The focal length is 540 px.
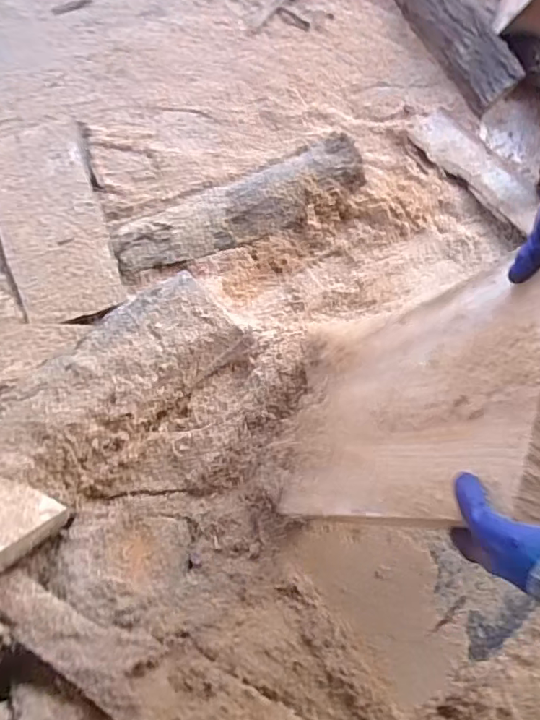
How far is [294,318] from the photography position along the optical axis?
40.48 inches

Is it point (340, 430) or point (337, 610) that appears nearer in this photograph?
point (340, 430)

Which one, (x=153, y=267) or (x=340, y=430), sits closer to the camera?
(x=340, y=430)

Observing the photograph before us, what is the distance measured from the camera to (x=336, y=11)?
133.7 centimetres

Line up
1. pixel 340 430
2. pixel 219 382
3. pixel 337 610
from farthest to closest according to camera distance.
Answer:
pixel 219 382
pixel 337 610
pixel 340 430

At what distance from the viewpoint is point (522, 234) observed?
99.2 centimetres

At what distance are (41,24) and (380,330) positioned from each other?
4.000ft

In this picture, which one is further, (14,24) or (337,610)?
(14,24)

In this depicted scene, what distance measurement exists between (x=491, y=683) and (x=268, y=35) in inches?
56.30

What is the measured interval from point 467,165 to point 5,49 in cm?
111.3

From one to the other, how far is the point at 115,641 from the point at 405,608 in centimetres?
43.1

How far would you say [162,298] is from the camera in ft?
3.31

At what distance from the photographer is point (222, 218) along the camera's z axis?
111.6 centimetres

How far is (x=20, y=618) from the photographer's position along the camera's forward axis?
84.5cm

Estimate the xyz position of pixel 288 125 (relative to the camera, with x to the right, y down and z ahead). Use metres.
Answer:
(0.055, -0.517, 1.218)

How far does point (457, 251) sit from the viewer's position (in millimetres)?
1029

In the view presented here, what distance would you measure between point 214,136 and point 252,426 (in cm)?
67.2

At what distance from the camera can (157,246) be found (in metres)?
1.12

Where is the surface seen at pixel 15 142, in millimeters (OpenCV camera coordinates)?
(-519, -460, 1280)

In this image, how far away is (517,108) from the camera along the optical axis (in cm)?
114.4

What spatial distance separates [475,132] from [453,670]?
3.445 ft

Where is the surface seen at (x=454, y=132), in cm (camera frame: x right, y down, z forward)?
(40.6, -48.9, 111.9)

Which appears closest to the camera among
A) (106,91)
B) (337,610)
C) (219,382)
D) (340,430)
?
(340,430)
